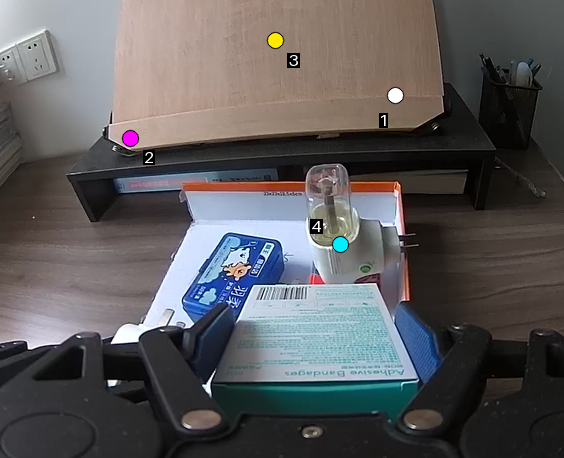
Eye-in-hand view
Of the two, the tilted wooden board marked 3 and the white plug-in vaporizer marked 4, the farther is the tilted wooden board.
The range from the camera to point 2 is 41.3 cm.
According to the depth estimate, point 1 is 36.9 cm from the camera.
